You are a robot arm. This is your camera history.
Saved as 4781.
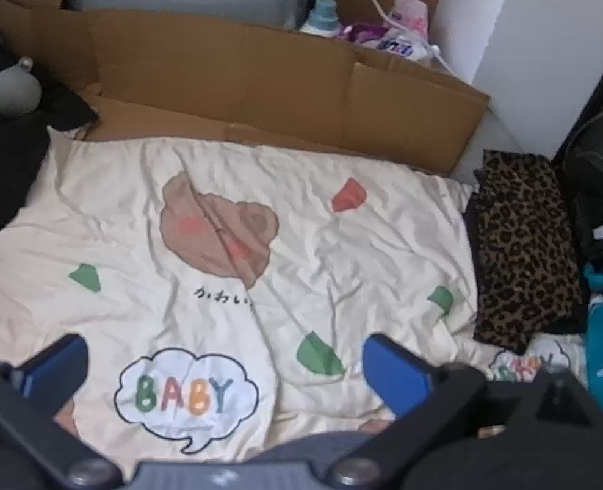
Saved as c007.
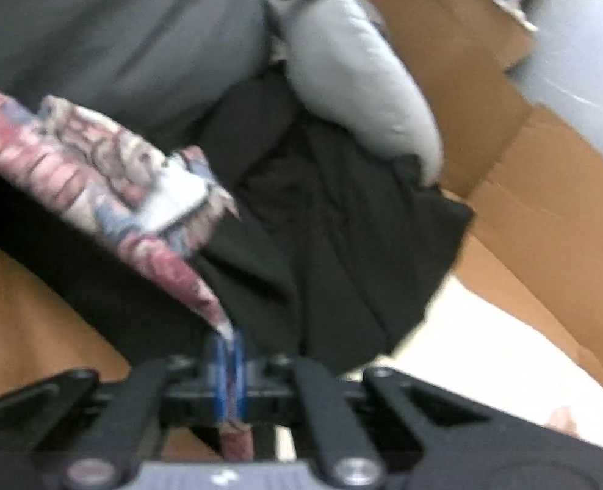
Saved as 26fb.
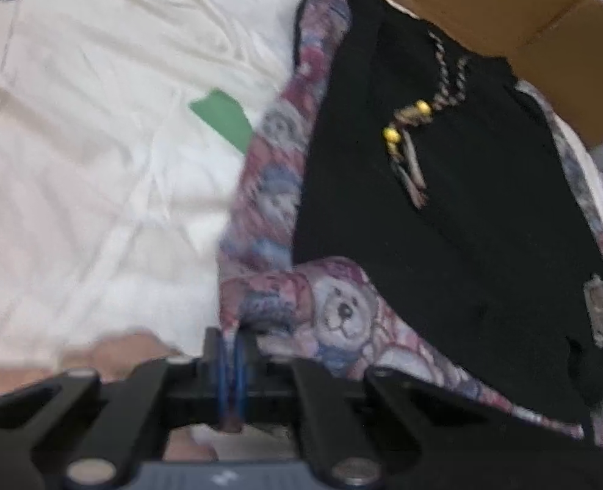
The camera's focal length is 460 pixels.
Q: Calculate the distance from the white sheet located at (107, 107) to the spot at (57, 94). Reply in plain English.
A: Straight line: 3.5 cm.
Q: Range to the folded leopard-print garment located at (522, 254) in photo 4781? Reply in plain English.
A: Roughly 65.7 cm from the viewpoint.
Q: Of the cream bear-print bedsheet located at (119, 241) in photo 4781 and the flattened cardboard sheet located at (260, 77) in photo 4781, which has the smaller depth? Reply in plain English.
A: The cream bear-print bedsheet is nearer.
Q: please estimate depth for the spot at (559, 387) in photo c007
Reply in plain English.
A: It's about 44.3 cm away.
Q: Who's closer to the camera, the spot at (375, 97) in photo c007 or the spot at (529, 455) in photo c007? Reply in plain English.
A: It looks like the spot at (529, 455) in photo c007 is nearer.
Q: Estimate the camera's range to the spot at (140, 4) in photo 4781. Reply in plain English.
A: Somewhere near 70.0 cm.
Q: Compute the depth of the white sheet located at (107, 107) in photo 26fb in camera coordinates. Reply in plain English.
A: It's about 26.3 cm away.
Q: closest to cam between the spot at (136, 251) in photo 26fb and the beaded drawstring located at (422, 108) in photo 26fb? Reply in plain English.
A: The spot at (136, 251) in photo 26fb is the nearer one.
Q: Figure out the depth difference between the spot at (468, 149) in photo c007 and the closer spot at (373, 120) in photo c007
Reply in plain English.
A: Close to 22.3 cm.
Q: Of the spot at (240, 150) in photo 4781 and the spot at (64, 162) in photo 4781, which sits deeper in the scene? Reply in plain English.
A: My answer is the spot at (240, 150) in photo 4781.
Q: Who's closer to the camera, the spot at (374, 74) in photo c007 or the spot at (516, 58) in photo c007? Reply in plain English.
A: Going with the spot at (374, 74) in photo c007.
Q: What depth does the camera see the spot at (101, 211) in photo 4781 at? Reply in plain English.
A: Estimated at 64.8 cm.
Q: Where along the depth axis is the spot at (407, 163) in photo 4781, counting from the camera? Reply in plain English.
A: Somewhere near 82.5 cm.
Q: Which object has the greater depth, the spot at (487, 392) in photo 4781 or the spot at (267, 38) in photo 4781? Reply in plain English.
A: Probably the spot at (267, 38) in photo 4781.
